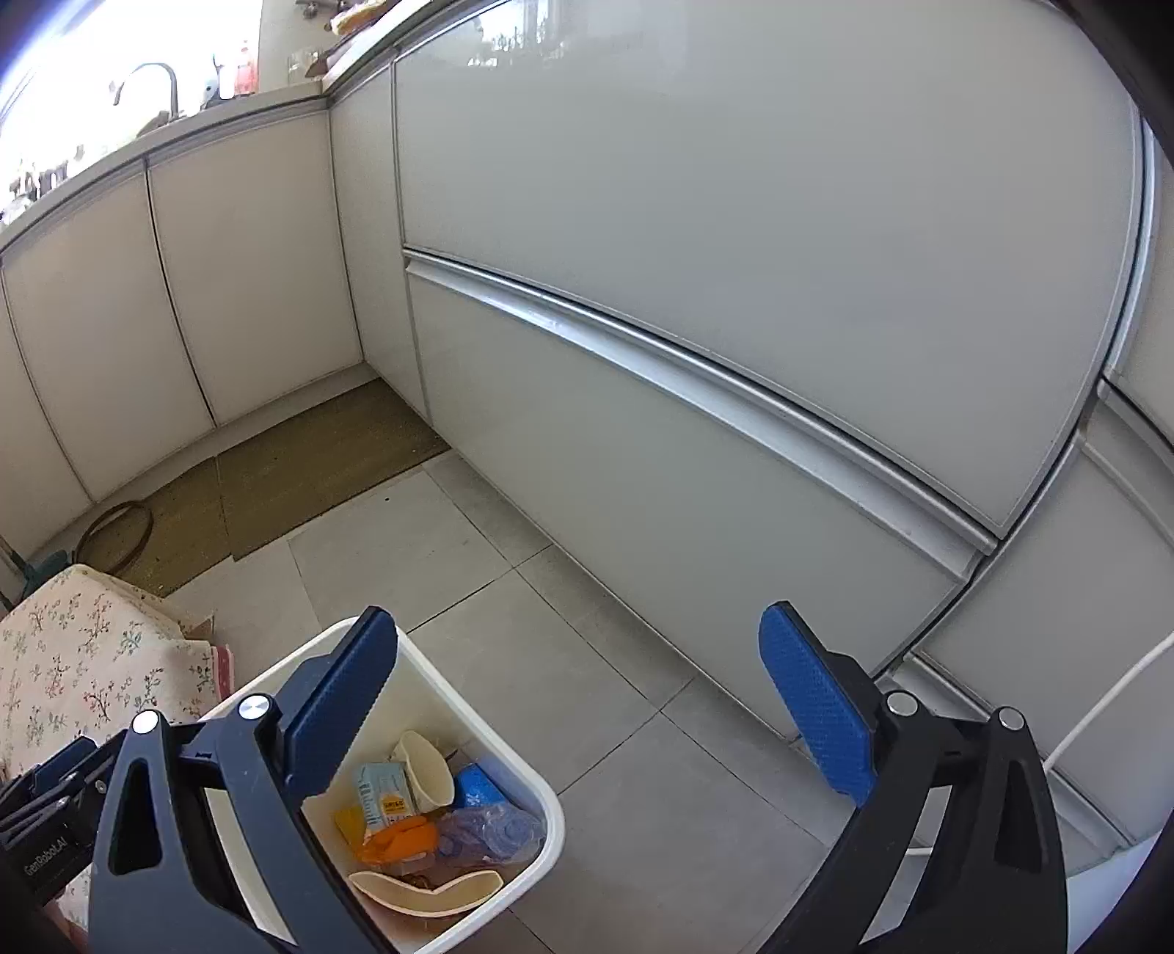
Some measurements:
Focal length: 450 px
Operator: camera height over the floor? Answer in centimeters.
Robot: 54.4 cm
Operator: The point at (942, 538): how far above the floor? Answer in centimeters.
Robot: 39.3 cm
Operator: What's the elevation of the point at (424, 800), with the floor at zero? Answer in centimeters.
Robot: 8.6 cm
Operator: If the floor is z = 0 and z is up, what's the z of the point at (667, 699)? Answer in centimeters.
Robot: 0.0 cm
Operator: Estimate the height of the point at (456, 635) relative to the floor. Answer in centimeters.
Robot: 0.0 cm
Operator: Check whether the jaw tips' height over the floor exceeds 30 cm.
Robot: Yes
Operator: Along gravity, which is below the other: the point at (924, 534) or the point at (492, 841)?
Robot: The point at (492, 841)
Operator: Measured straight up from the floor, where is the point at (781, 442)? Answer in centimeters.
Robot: 38.8 cm
